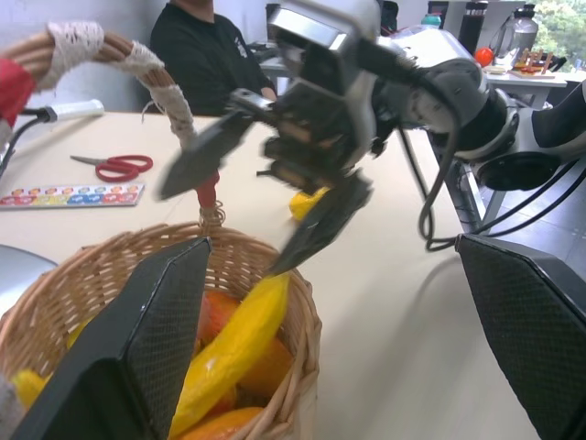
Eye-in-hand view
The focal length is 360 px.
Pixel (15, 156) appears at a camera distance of 66.1 cm.
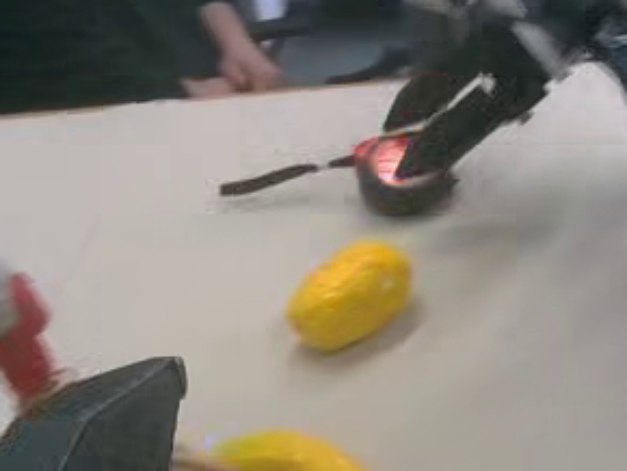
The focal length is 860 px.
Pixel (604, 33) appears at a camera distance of 49.0 cm.
